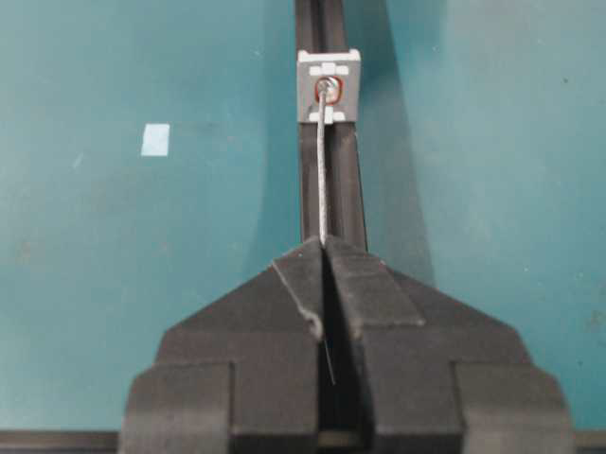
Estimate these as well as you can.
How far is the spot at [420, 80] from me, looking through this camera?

11.0 inches

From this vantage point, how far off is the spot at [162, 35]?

11.7 inches

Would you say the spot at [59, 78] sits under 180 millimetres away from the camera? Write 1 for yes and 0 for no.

0

